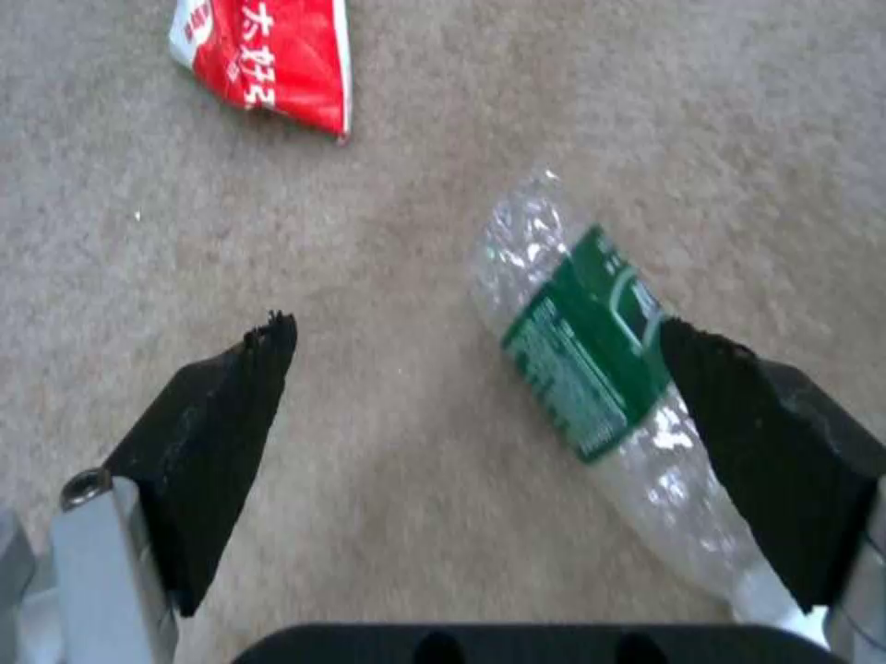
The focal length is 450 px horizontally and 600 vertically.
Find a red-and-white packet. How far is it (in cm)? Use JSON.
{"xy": [269, 54], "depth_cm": 23.5}
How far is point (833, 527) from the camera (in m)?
0.073
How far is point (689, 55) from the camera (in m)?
0.269
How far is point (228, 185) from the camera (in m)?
0.246
